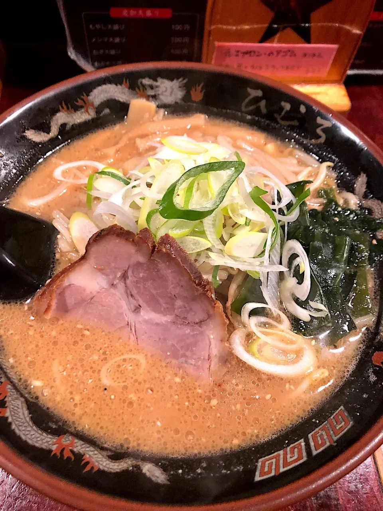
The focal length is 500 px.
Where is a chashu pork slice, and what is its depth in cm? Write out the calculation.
Location: (142, 297)
Edge pixels: (69, 265), (225, 335)
Apparent size = sqrt((225 - 69)^2 + (335 - 265)^2) = 171 px
True size: about 8.4 cm
Depth = focal length * true size / apparent size = 500 * 8.4 / 171 = 24.6 cm
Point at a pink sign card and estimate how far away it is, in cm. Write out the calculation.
Location: (276, 58)
Edge pixels: (214, 54), (331, 60)
Apparent size = sqrt((331 - 214)^2 + (60 - 54)^2) = 117 px
True size: about 8.2 cm
Depth = focal length * true size / apparent size = 500 * 8.2 / 117 = 35.0 cm
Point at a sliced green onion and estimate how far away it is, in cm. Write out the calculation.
Location: (194, 173)
Edge pixels: (161, 215), (243, 162)
Apparent size = sqrt((243 - 161)^2 + (215 - 162)^2) = 98 px
True size: about 4.8 cm
Depth = focal length * true size / apparent size = 500 * 4.8 / 98 = 24.5 cm
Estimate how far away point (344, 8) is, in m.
0.32
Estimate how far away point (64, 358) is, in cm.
24.6
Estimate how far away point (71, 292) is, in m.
0.25
